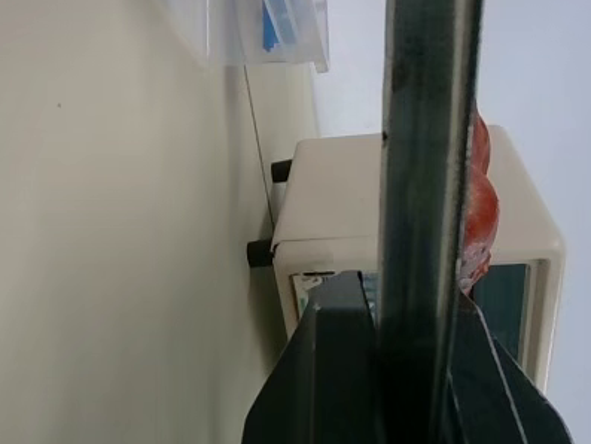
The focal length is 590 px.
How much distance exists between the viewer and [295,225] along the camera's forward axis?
259 mm

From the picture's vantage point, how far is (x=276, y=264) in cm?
24.2

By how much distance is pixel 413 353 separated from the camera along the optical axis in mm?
60

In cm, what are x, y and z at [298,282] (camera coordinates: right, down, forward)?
(0.2, 2.5, 24.1)

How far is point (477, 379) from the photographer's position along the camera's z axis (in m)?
0.063

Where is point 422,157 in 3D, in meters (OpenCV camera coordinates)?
(0.013, -0.006, 0.058)

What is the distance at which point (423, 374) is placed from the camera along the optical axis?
60mm

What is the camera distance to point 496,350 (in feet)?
0.225

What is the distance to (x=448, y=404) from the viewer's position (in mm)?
61

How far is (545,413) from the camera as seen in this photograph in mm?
61

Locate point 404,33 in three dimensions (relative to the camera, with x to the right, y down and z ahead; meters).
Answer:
(0.011, -0.018, 0.058)

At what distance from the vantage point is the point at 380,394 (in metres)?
0.061
